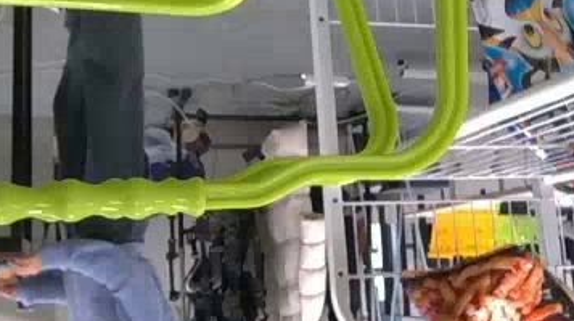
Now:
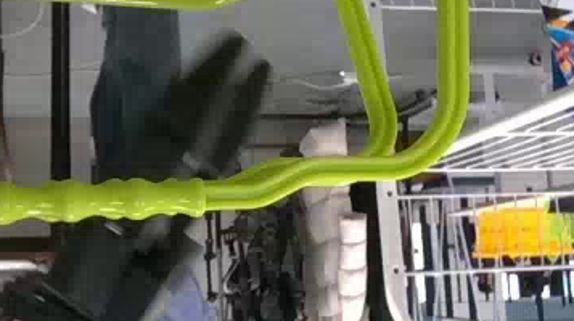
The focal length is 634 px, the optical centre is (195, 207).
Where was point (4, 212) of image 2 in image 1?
moved
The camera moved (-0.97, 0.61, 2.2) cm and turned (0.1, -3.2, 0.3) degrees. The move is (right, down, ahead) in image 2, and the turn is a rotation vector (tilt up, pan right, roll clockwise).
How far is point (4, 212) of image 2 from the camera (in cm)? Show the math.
Match in image 1: it moved, so can't triangulate
Depth by eye ≈ 17.2 cm
